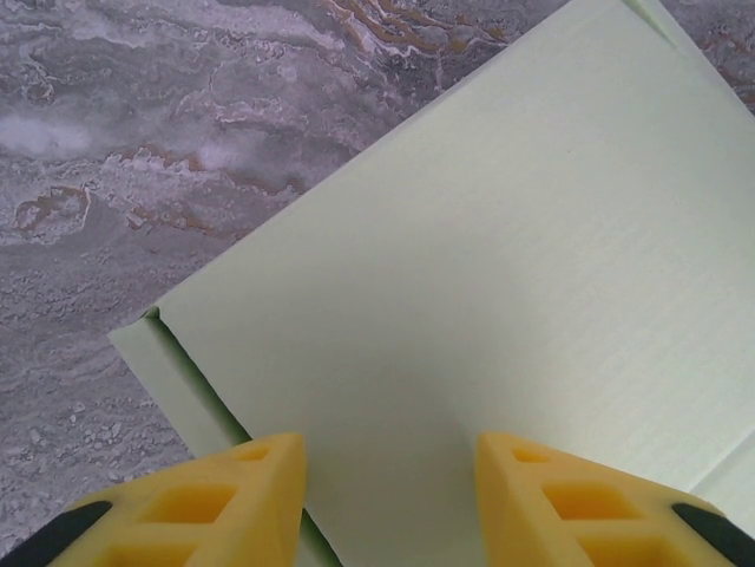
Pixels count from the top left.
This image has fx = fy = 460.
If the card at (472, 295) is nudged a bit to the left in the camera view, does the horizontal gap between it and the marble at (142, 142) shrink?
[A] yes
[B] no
[A]
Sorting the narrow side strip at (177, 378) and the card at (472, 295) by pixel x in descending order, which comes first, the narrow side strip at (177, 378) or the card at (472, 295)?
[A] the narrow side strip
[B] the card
[B]
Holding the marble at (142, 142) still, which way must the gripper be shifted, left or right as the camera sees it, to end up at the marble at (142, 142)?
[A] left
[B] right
[A]
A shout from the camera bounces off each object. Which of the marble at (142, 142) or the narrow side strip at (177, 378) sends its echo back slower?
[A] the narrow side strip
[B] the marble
[B]
